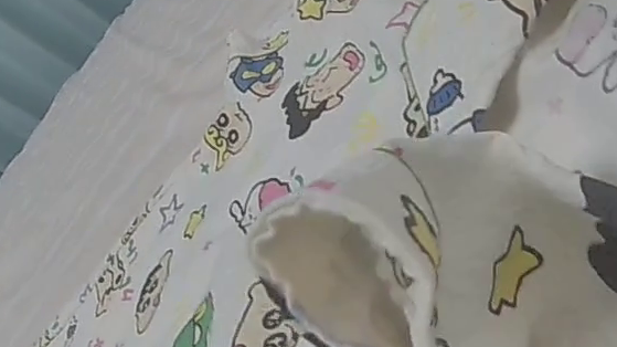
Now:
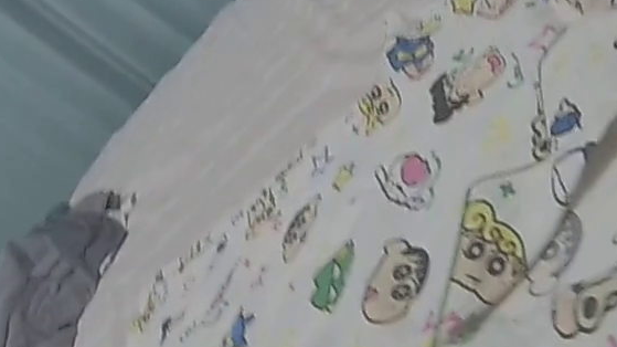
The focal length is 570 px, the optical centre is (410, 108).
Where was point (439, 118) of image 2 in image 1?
[296, 132]
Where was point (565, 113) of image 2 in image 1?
[442, 85]
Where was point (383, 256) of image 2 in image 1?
[248, 305]
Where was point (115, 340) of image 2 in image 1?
out of view
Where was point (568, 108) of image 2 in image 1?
[445, 79]
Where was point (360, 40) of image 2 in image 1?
[204, 74]
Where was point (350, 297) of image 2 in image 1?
out of view
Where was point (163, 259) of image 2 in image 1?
out of view
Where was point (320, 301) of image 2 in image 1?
out of view
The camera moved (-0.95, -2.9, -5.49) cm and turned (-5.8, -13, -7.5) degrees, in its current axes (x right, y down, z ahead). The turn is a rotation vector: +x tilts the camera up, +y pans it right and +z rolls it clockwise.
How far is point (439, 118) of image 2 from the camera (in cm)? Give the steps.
In image 1: (296, 132)
Lens distortion: small
With the camera's turn undone = (296, 132) rotated by (5.8, 13, 7.5) degrees = (428, 68)
Disparity in y = 68 - 118 = -50 px
Pixels from centre = 68 - 108 = -40 px
Depth = (focal length * move down - pixels from centre * move ahead) / disparity = (570 * (-2.9) - (-40) * (-5.49)) / (-50) = (-1653 - 219.6) / (-50) = -1872.6 / (-50) = 37.5 cm
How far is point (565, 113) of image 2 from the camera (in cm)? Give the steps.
In image 1: (442, 85)
Lens distortion: small
With the camera's turn undone = (442, 85) rotated by (5.8, 13, 7.5) degrees = (583, 38)
Disparity in y = 38 - 113 = -75 px
Pixels from centre = 38 - 108 = -70 px
Depth = (focal length * move down - pixels from centre * move ahead) / disparity = (570 * (-2.9) - (-70) * (-5.49)) / (-75) = (-1653 - 384.3) / (-75) = -2037.3 / (-75) = 27.2 cm
